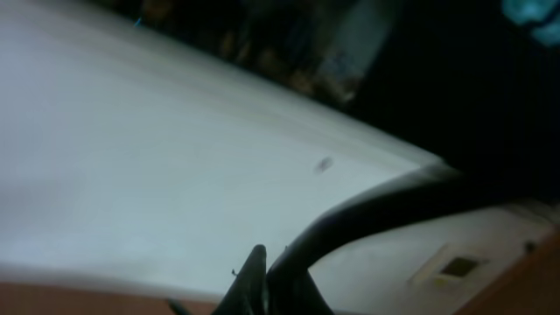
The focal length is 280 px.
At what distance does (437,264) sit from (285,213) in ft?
1.218

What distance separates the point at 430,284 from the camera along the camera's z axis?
0.629 metres

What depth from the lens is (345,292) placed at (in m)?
0.596

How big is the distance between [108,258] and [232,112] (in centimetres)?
31.6

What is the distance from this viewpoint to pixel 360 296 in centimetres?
61.5

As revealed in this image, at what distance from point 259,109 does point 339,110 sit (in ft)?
0.439

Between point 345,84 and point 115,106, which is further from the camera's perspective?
point 345,84

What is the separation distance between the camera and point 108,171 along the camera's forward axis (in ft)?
1.177

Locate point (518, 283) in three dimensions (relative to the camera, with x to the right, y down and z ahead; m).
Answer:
(0.536, 0.283, 0.626)

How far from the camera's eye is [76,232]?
405 mm

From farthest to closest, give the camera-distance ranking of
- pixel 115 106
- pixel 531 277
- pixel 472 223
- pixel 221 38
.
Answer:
1. pixel 531 277
2. pixel 472 223
3. pixel 221 38
4. pixel 115 106

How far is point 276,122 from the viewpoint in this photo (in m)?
0.360

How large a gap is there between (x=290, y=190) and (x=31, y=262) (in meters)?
0.405

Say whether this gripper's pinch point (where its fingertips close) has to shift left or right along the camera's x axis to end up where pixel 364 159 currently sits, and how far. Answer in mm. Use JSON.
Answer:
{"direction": "right", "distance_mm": 126}

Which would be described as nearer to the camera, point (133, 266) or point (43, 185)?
point (43, 185)

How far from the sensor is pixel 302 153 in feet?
1.272

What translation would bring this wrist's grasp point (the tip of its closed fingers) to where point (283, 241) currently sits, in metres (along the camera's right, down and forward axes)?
(0.011, 0.108, 0.385)

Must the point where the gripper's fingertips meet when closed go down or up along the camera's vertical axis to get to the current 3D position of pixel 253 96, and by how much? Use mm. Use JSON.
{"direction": "up", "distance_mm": 109}

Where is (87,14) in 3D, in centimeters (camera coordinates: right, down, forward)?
(-19.8, -14.8, 29.2)

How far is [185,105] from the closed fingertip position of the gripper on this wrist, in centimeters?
27.3

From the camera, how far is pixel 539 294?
0.595 metres

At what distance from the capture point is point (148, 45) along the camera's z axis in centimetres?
31.0

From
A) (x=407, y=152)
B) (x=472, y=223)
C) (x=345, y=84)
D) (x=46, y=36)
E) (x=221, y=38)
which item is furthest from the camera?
(x=472, y=223)

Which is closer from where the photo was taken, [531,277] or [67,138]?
[67,138]

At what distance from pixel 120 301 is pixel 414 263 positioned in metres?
0.546

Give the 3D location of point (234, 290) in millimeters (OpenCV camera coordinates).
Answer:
(-10, 30, 63)

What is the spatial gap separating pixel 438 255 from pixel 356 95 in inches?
14.96
